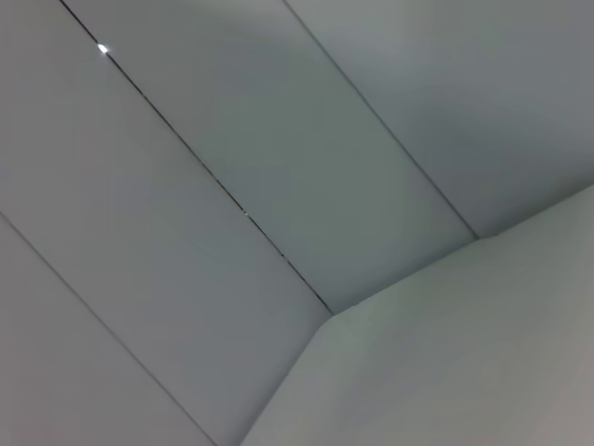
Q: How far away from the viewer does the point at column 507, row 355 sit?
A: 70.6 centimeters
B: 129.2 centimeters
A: A: 70.6 centimeters
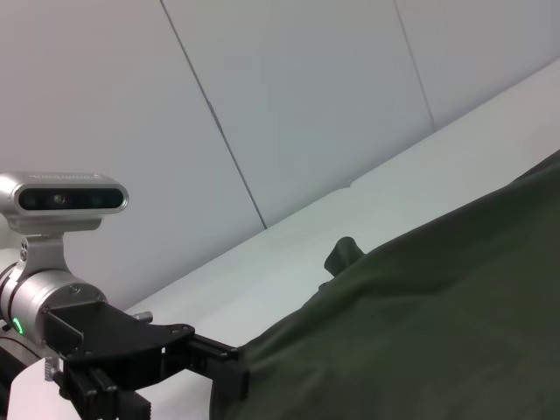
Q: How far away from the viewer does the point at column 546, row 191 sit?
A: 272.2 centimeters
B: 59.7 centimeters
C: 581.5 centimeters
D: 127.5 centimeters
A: B: 59.7 centimeters
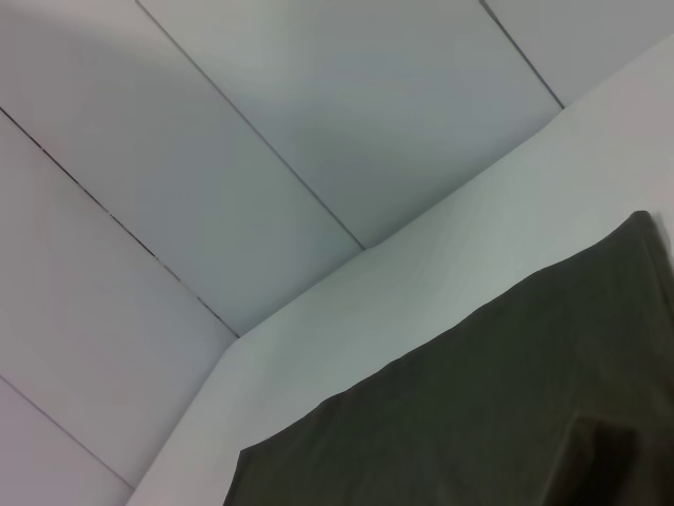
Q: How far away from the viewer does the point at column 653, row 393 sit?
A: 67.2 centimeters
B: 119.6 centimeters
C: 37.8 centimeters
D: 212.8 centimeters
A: C: 37.8 centimeters
